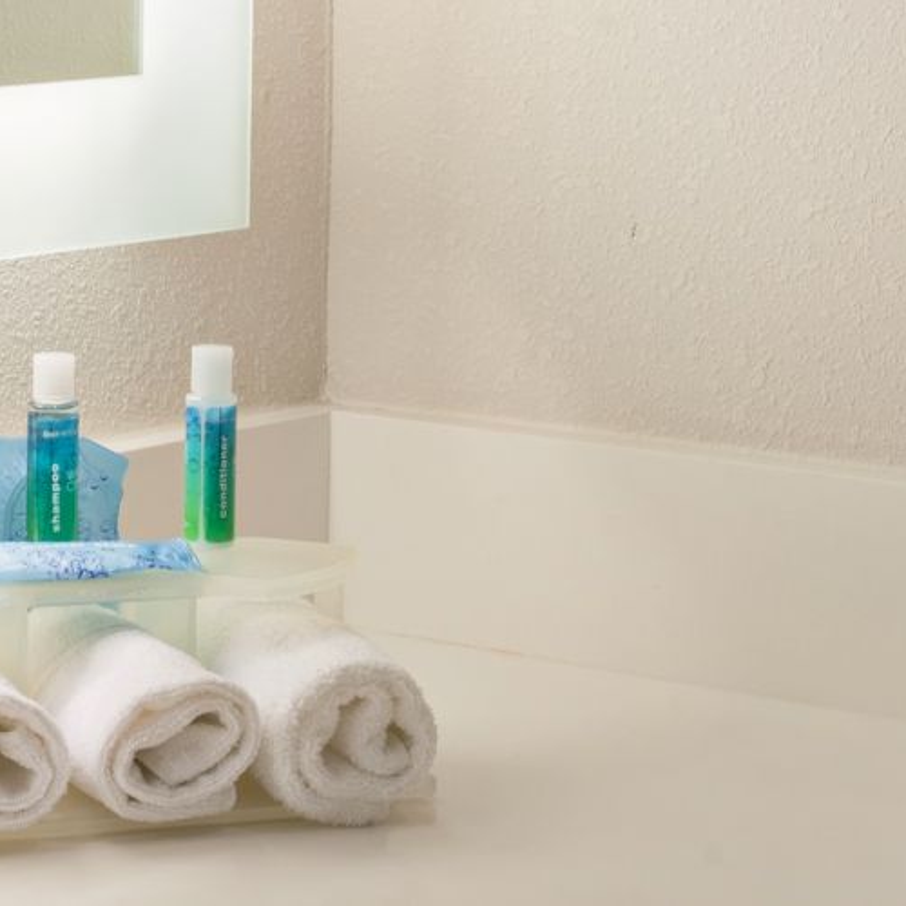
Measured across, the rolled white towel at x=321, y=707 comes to 7 cm.
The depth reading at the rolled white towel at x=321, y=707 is 185 cm.
